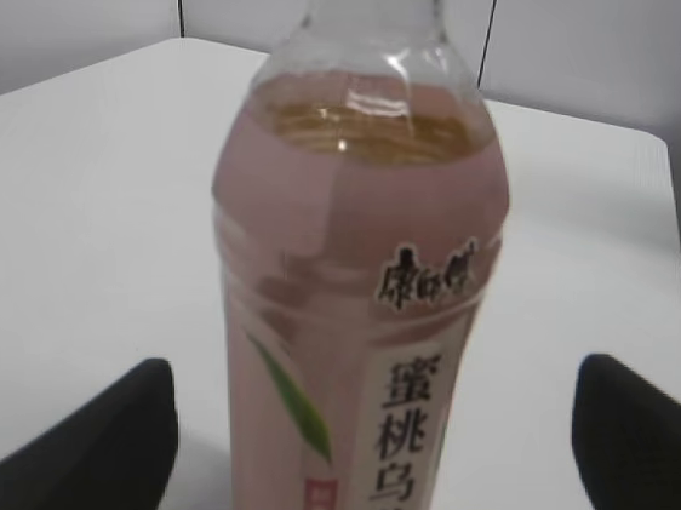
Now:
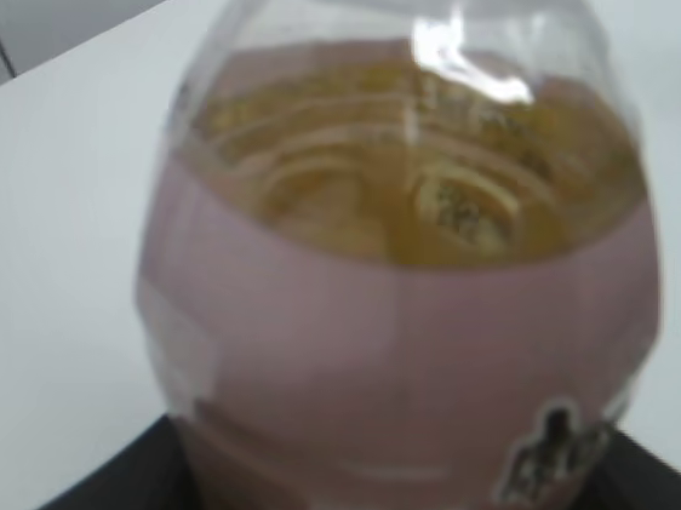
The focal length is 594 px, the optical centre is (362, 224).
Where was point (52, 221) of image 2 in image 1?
out of view
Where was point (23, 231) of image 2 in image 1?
out of view
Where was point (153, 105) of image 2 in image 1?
out of view
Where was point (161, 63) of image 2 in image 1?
out of view
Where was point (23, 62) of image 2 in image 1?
out of view
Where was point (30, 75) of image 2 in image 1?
out of view
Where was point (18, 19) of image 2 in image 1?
out of view
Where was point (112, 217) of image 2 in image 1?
out of view
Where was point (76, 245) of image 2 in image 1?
out of view
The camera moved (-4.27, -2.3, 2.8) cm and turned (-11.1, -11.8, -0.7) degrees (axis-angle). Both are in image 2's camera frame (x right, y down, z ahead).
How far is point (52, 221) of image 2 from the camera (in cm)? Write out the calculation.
Match in image 1: out of view, so can't triangulate
Depth by eye ≈ 28.2 cm
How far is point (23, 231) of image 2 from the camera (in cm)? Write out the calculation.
Match in image 1: out of view, so can't triangulate
Depth by eye ≈ 27.6 cm
